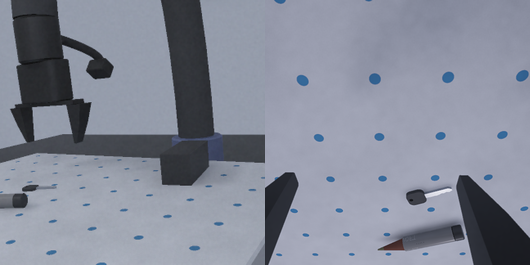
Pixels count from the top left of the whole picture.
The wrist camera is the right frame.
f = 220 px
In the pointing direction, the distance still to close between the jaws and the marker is 3.3 cm.
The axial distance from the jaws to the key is 4.3 cm.
